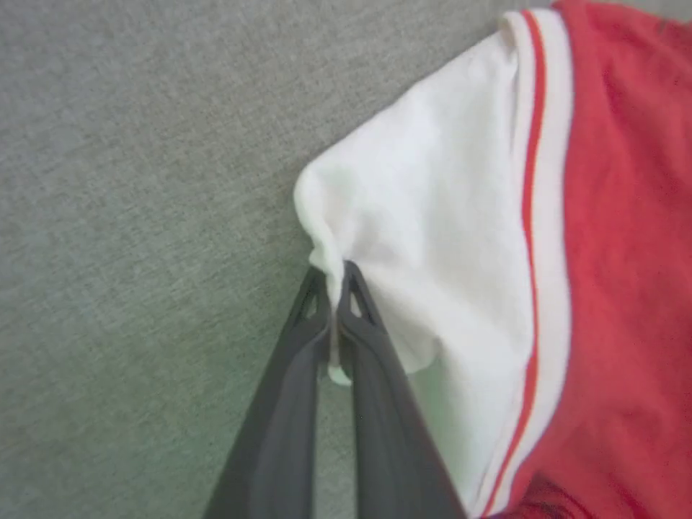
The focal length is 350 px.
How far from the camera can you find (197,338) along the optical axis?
9.6 cm

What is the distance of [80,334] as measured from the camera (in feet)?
0.297

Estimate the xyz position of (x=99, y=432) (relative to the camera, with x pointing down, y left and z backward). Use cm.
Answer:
(4.9, 6.9, -9.3)

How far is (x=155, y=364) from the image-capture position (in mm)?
95

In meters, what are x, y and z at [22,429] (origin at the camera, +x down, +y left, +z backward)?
(0.047, 0.089, -0.089)

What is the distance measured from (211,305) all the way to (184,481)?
0.174 ft

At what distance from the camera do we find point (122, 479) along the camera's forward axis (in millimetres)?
96

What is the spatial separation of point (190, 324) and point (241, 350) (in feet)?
0.053

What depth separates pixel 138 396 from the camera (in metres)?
0.095

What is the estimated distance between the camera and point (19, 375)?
0.289 feet

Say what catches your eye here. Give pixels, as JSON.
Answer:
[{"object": "white sleeve", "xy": [424, 215]}]

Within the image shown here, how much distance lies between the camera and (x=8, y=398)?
8.8 cm

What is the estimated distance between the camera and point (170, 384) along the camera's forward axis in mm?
96

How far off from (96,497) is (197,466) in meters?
0.030

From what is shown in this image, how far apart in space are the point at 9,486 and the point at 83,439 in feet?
0.083
